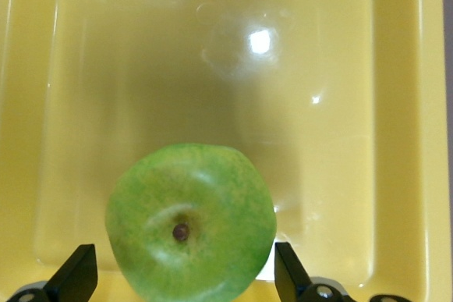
- Would the tray seen at column 299, row 58 remain out ahead of the end effector after it moves 0.08 m forward?
- no
- For the fingertips to meet the apple seen at column 190, row 217, what sideways, vertical and forward/back shift is required? Tell me briefly.
- Estimate: 0.005 m right, 0.033 m up and 0.039 m back.
- Is the tool tip left of the tray seen at column 299, row 58?
- yes
- Up or down in the image to point at the tray seen at column 299, row 58? Tell me briefly.
- Up, as the camera sees it.
